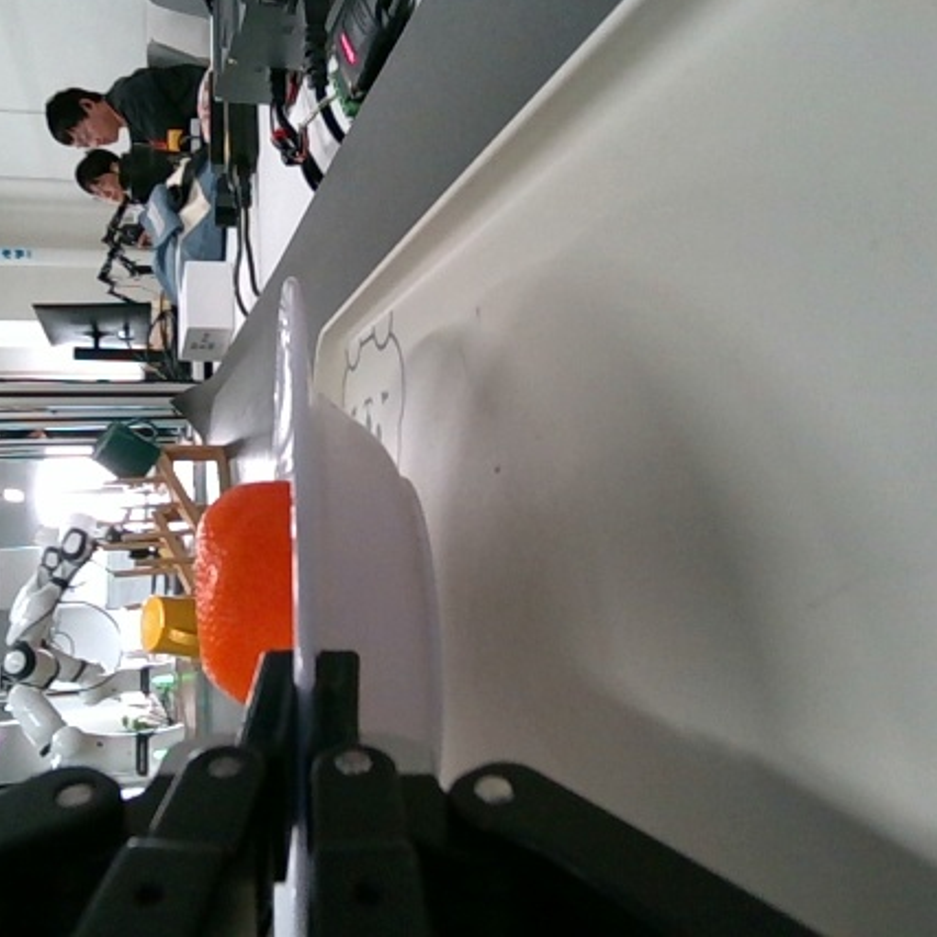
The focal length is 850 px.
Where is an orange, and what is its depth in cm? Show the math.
Location: (246, 532)
Opposite edges: (242, 484), (246, 697)
Apparent size = √((246 − 242)² + (697 − 484)²) = 213 px
Actual size ≈ 5.7 cm
Depth = focal length × actual size / apparent size = 850 × 5.7 / 213 = 22.7 cm
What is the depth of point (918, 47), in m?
0.108
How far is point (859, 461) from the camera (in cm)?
11.8
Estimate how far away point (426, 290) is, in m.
0.300
